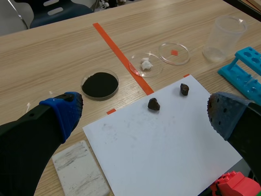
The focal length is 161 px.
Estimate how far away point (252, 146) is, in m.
0.075
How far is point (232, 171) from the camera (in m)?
0.290
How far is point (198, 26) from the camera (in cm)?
54.1
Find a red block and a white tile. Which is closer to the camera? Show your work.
Red block: pixel (236, 186), depth ≈ 23.4 cm
White tile: pixel (79, 171), depth ≈ 26.5 cm
Compare the depths: 23.4 < 26.5
Closer to the camera: red block
